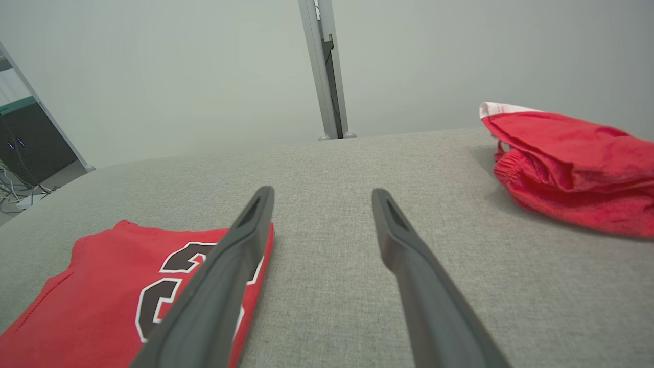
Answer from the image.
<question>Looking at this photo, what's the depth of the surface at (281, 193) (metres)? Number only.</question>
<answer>0.306</answer>
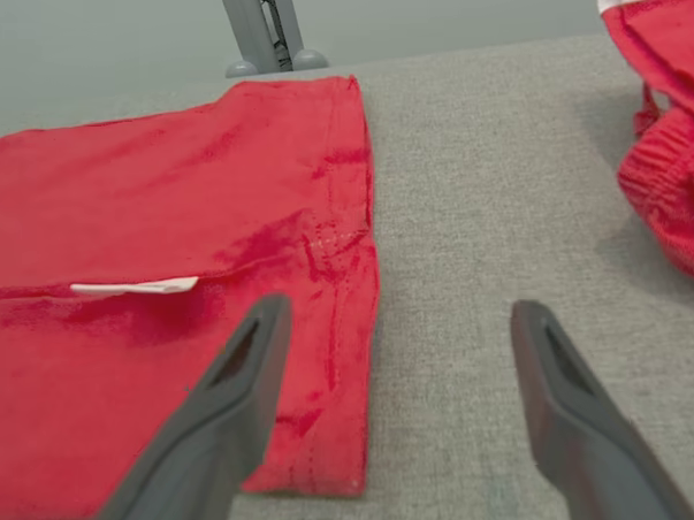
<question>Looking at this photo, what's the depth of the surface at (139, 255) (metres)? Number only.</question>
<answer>0.229</answer>
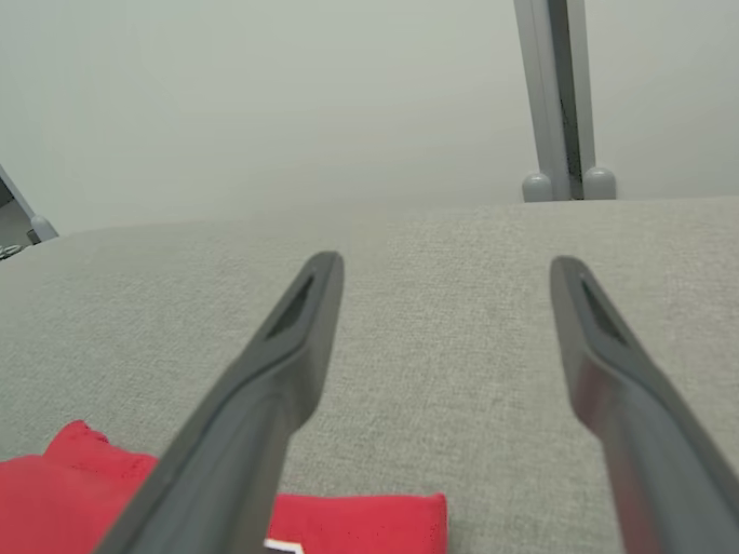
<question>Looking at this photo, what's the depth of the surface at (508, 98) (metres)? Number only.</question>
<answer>0.608</answer>
